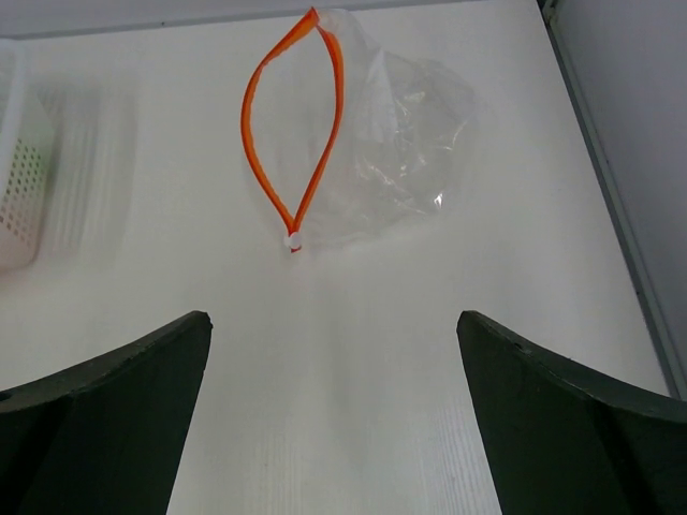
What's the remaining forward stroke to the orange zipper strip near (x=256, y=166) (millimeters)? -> Estimated 310 millimeters.
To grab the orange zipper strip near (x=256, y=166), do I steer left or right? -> My answer: left.
